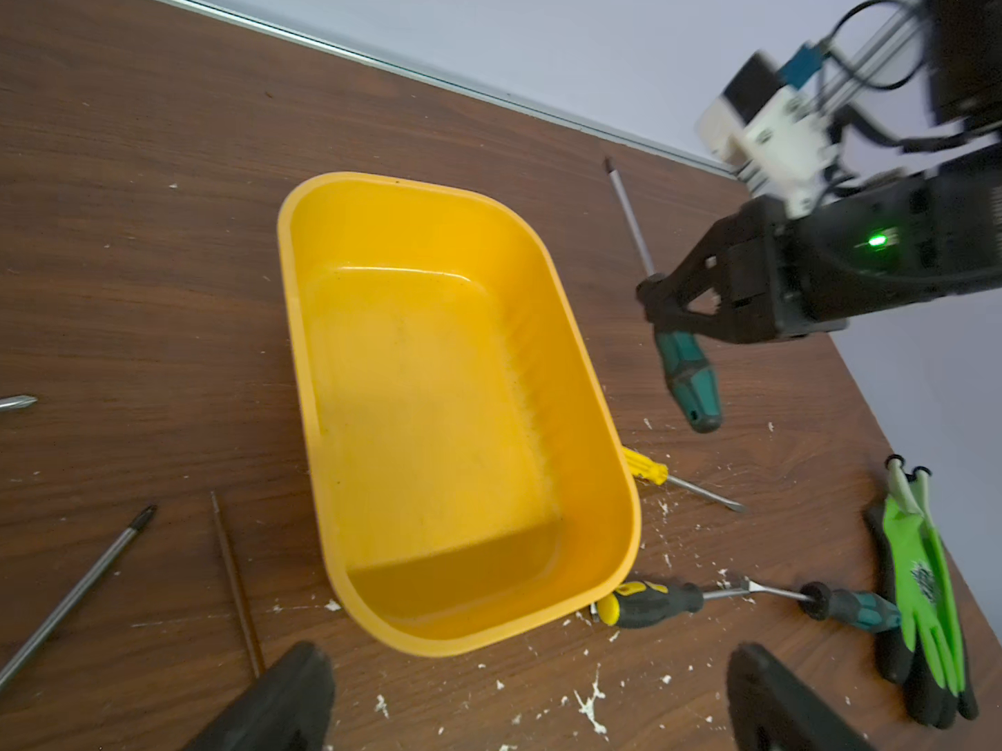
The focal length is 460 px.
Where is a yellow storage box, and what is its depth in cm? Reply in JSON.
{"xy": [478, 509], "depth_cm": 28.3}
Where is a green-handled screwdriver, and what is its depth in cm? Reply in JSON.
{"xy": [690, 377], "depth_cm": 31.1}
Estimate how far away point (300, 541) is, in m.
0.24
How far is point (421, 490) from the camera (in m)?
0.27
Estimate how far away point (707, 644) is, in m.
0.32
